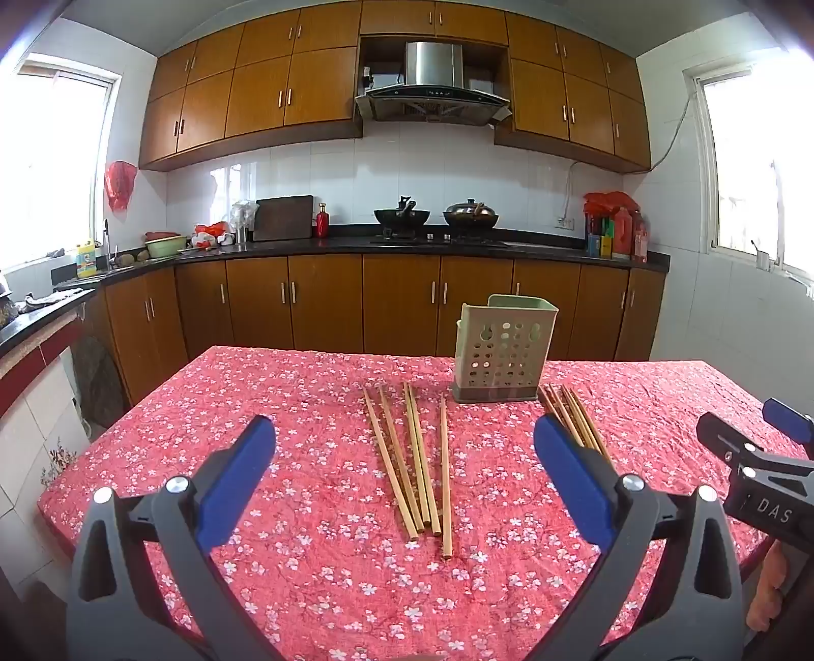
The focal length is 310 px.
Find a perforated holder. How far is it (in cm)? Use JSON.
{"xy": [504, 338], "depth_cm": 39.2}
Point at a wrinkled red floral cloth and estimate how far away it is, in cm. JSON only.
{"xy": [320, 561], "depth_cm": 18.9}
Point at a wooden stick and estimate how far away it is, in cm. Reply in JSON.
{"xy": [377, 430], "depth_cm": 35.7}
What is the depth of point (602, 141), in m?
1.403
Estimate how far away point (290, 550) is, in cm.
19.4
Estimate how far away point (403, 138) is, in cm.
174.5
